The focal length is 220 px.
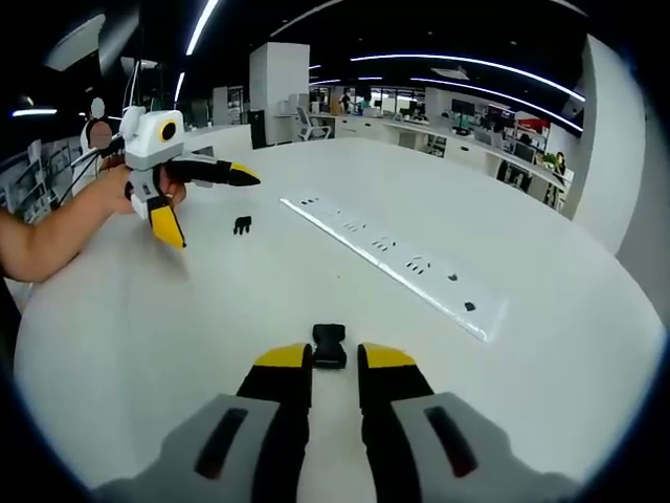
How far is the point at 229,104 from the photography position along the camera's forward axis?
4.410 metres

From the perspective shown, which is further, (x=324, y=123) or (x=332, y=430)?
(x=324, y=123)

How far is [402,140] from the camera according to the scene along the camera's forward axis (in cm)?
248.5

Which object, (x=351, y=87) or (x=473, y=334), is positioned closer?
(x=473, y=334)

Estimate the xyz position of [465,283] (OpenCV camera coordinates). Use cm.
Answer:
(11.9, 3.1, 17.3)

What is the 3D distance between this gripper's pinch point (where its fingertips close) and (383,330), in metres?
0.025

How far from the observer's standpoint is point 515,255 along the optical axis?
20.9cm

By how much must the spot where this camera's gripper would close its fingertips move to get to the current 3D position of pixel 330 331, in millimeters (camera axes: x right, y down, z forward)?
(-14, -4, 4)

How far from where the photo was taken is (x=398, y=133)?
2.377 meters

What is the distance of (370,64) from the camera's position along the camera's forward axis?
3960 mm

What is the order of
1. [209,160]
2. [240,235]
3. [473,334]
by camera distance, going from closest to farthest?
[473,334]
[240,235]
[209,160]

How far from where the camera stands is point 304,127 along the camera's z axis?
3.036 metres

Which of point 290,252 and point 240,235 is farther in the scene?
point 240,235

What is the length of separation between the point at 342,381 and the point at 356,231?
16.2 cm

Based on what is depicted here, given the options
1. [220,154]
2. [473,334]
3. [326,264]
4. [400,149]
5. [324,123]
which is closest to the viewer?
[473,334]

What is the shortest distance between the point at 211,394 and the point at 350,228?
0.668 feet

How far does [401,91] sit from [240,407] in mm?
5808

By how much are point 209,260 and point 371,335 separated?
0.538 feet

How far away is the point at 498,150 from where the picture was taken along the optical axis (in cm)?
178.8

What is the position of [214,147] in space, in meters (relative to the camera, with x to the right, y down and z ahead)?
(-1.078, -0.922, 1.616)

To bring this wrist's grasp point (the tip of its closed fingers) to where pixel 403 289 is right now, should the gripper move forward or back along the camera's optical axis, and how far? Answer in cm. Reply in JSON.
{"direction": "forward", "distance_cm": 4.2}

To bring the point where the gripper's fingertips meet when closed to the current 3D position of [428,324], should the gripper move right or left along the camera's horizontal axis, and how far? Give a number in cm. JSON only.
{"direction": "right", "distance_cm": 5.7}

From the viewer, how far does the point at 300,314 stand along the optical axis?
0.490 ft

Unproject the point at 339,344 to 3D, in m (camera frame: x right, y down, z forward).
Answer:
(0.003, 0.057, 0.125)

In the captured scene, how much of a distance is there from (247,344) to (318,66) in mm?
6495

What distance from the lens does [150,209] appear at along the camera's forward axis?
15.4 cm

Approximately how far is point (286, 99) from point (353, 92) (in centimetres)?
174.4
